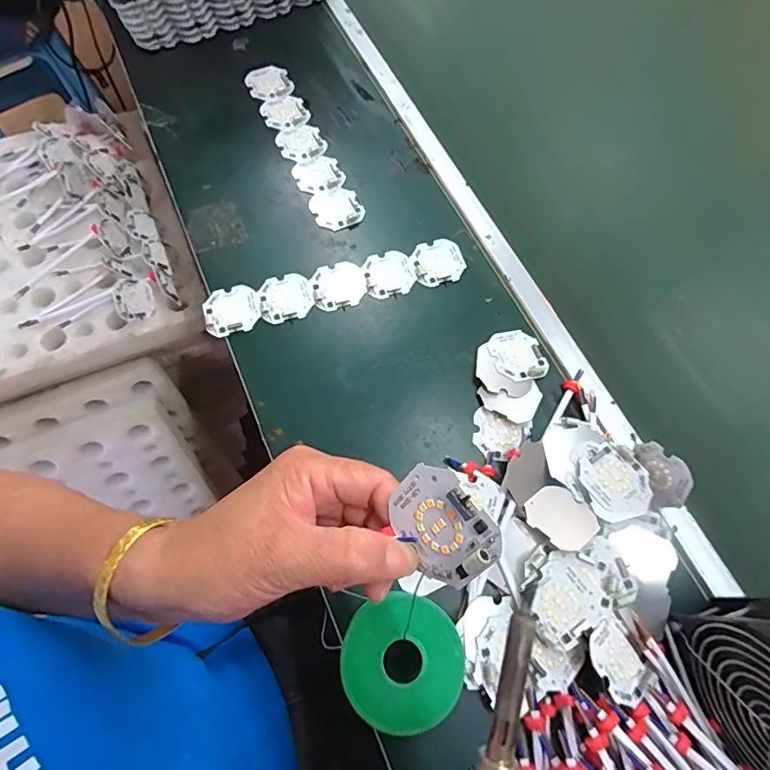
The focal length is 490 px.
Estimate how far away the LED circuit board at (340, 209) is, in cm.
47.6
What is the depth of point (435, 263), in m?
0.453
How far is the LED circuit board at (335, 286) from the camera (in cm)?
44.3
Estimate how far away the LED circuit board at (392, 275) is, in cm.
44.9
